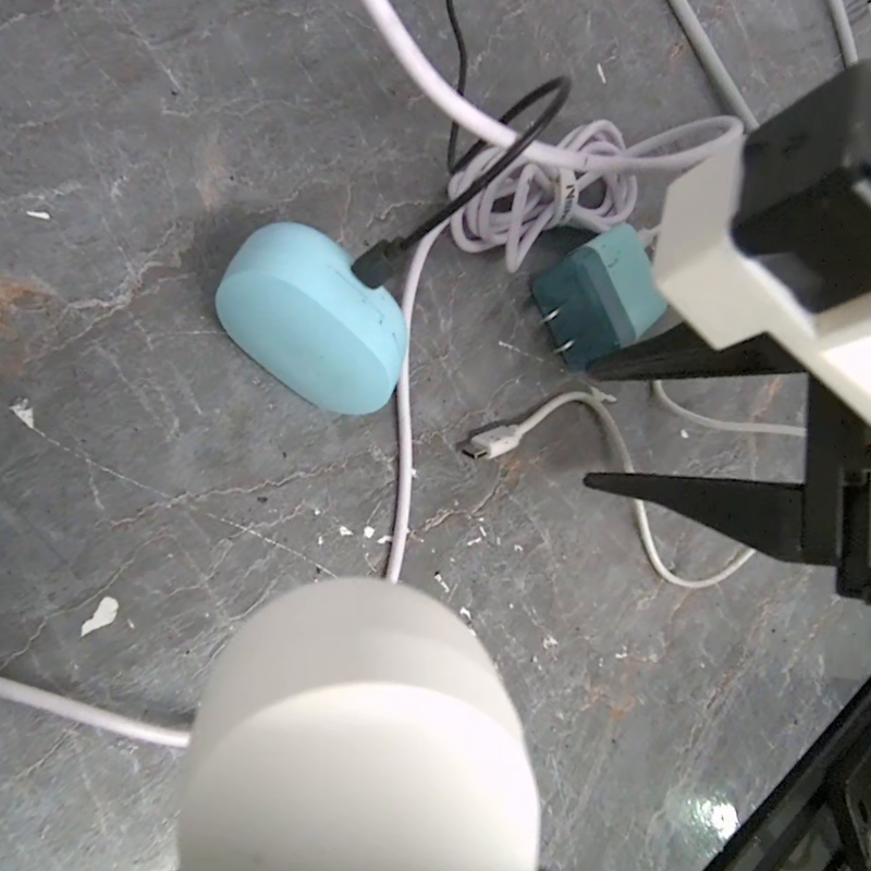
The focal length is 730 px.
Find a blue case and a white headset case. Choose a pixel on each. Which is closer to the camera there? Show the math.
Blue case: at (318, 331), depth ≈ 20.5 cm
White headset case: at (356, 799), depth ≈ 7.6 cm
Compare the depths: 7.6 < 20.5
Closer to the camera: white headset case
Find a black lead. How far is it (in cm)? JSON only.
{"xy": [454, 211], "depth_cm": 25.9}
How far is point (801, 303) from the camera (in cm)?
17.0
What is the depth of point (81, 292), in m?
0.20
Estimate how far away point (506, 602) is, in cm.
26.8
